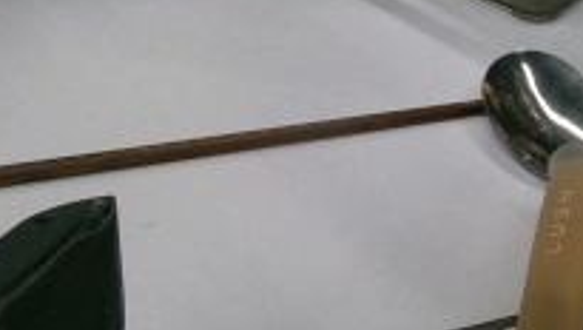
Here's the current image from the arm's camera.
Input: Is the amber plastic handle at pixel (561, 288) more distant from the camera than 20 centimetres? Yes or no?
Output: No.
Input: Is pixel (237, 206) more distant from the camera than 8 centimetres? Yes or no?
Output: Yes.
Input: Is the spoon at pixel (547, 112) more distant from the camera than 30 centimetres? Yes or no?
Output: No.
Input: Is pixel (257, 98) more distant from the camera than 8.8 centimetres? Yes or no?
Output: Yes.
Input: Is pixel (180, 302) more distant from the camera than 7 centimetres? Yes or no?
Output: Yes.
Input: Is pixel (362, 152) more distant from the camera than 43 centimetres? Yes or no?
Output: No.
